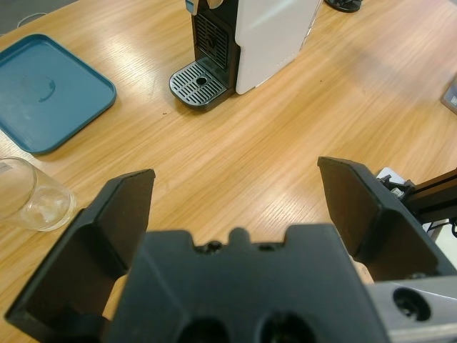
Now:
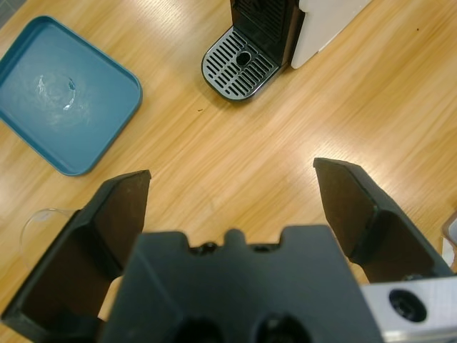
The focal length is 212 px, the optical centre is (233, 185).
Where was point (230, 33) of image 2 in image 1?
[193, 65]
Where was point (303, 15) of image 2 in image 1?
[239, 49]
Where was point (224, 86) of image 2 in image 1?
[185, 95]
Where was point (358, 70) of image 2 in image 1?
[282, 101]
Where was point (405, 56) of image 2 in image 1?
[313, 95]
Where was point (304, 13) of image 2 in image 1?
[240, 48]
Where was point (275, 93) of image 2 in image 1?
[224, 108]
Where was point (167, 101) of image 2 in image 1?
[137, 105]
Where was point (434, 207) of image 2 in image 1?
hidden
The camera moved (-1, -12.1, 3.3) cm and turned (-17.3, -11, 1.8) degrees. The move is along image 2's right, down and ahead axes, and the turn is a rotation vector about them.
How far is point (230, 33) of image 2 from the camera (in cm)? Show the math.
In image 1: (193, 65)
Lens distortion: small
With the camera's turn undone = (193, 65) rotated by (17.3, 11, -1.8) degrees = (224, -35)
Disparity in y = -35 − 33 = -68 px
Pixels from centre = -35 − 185 = -220 px
Depth = (focal length × move down − pixels from centre × move ahead) / disparity = (212 × (-12.1) − (-220) × 3.3) / (-68) = (-2565.2 − (-726)) / (-68) = -1839.2 / (-68) = 27.0 cm
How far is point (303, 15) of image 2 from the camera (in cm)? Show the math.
In image 1: (239, 49)
Lens distortion: small
With the camera's turn undone = (239, 49) rotated by (17.3, 11, -1.8) degrees = (282, -75)
Disparity in y = -75 − 15 = -90 px
Pixels from centre = -75 − 185 = -260 px
Depth = (focal length × move down − pixels from centre × move ahead) / disparity = (212 × (-12.1) − (-260) × 3.3) / (-90) = (-2565.2 − (-858)) / (-90) = -1707.2 / (-90) = 19.0 cm
